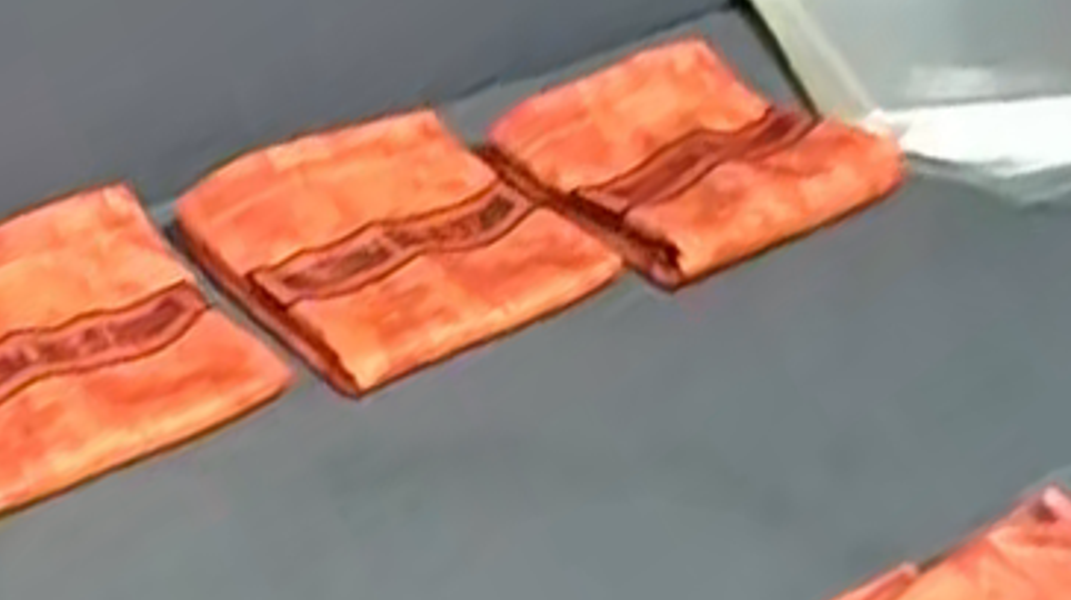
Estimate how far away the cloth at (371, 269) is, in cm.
65.8
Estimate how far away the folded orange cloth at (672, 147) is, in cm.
70.7
